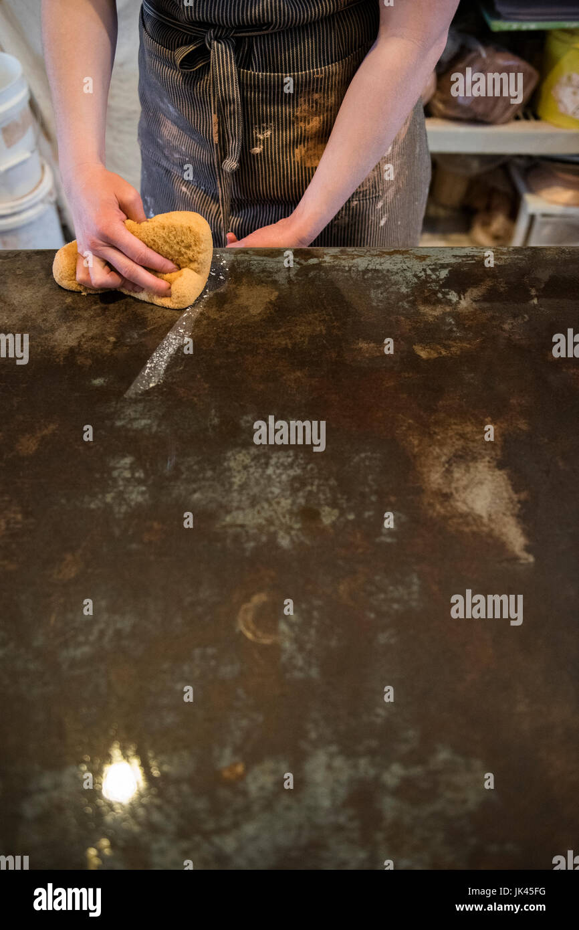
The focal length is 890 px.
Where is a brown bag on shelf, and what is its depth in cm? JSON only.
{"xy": [484, 86], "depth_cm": 189.0}
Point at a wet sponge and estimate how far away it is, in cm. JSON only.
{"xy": [166, 242], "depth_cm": 104.0}
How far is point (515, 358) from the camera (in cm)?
99.0
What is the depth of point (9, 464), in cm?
92.3
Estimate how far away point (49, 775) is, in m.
0.791
